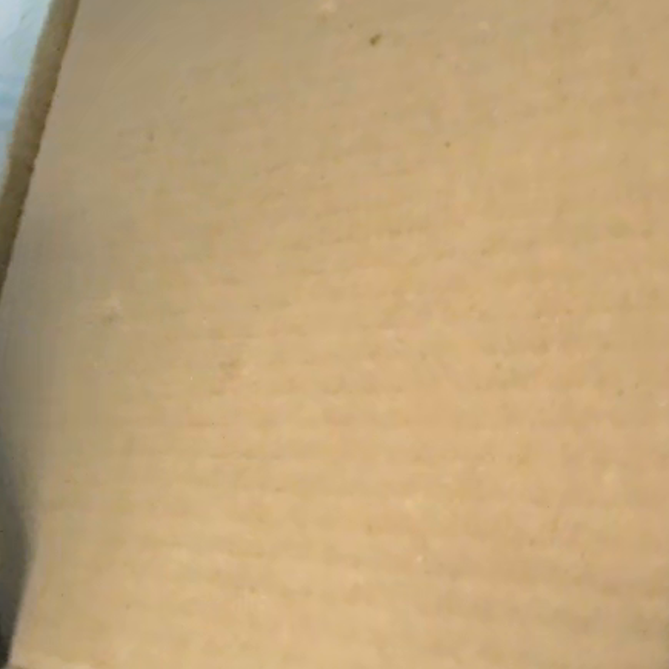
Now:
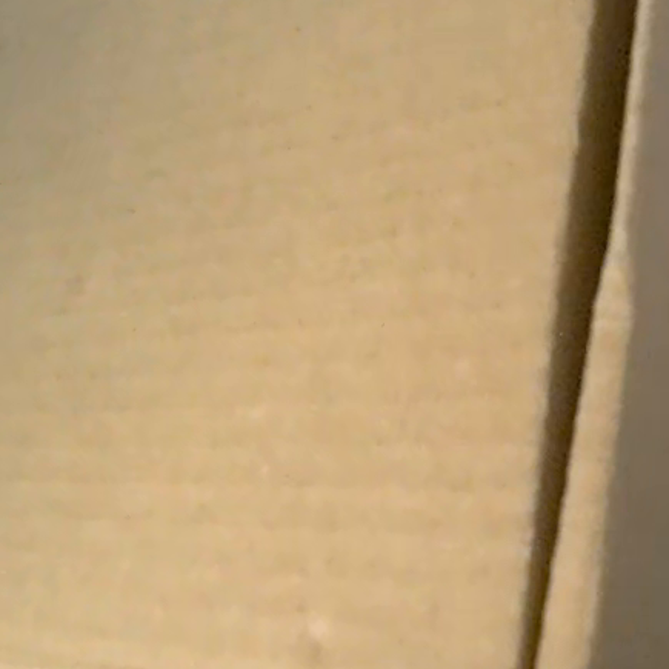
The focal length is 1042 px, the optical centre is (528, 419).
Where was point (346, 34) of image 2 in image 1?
[485, 135]
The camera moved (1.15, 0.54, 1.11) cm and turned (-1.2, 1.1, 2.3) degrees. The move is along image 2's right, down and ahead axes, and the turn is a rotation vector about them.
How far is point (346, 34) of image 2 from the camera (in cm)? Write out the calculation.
Match in image 1: (485, 135)
Lens distortion: small, but non-square pixels can throw off triangulation
Depth ≈ 11.9 cm
